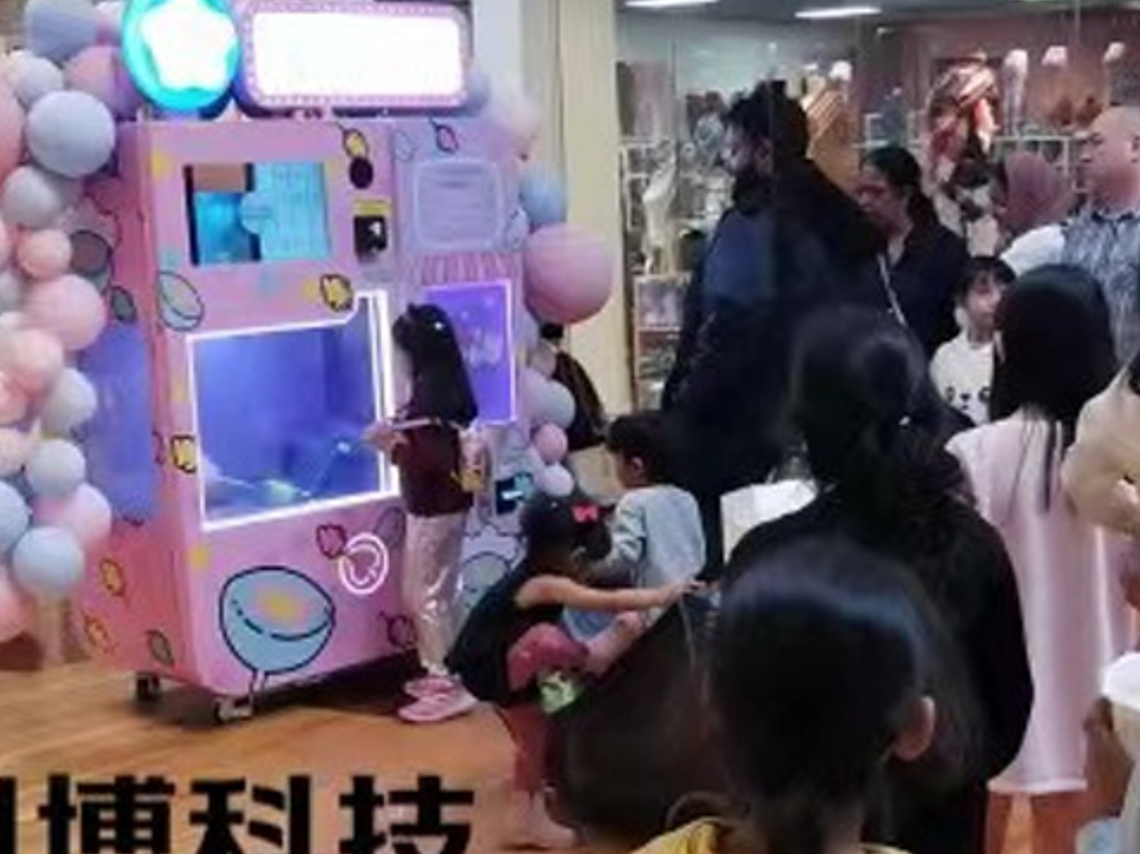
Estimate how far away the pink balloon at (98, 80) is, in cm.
488.7
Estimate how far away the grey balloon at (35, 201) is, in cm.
482.8
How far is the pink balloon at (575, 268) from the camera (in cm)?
571.9
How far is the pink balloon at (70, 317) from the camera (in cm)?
491.0
